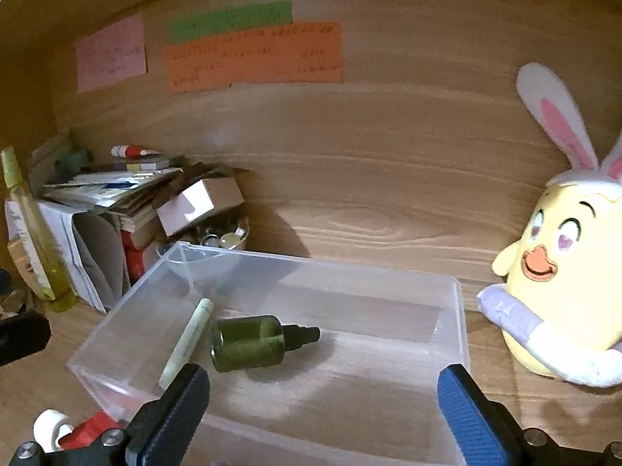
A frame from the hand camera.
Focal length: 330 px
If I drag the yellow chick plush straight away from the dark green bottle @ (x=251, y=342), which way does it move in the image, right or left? right
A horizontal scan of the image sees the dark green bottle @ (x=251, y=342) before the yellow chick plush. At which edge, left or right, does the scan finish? right
